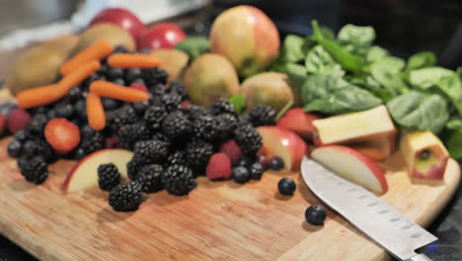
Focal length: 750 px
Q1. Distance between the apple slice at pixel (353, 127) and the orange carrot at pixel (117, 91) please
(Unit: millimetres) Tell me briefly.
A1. About 205 millimetres apart.

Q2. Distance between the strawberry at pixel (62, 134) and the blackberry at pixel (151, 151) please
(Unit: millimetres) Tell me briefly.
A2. About 93 millimetres apart.

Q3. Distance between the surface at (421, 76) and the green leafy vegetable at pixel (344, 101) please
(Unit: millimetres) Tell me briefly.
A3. About 80 millimetres apart.

